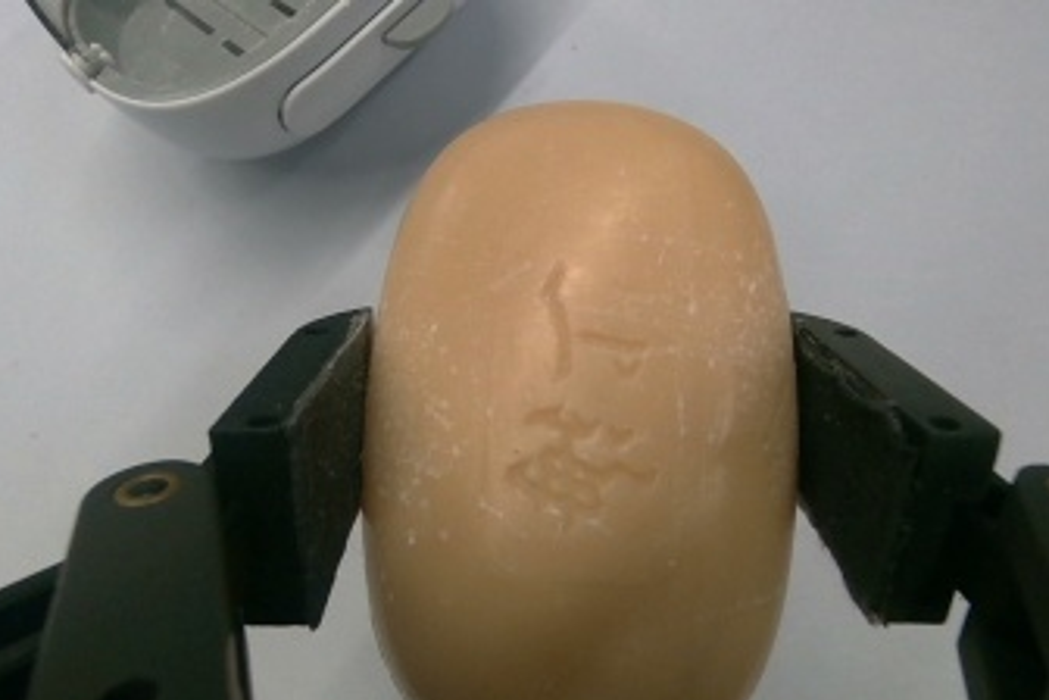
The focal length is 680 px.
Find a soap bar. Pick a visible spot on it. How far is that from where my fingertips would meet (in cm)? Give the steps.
Where the fingertips would meet: pixel (561, 345), depth ≈ 10.8 cm
Soap bar: pixel (582, 401), depth ≈ 7.5 cm
Ahead = object depth - fingertip depth = 7.5 - 10.8 = -3.3 cm
Right of the fingertips ≈ 0.1 cm
Down from the fingertips ≈ 0.8 cm
Total distance = √(ahead² + right² + down²) = √((-3.3)² + 0.1² + 0.8²) = 3.4 cm
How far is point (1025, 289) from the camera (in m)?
0.184
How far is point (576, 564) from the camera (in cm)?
7.3
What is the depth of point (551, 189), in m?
0.084
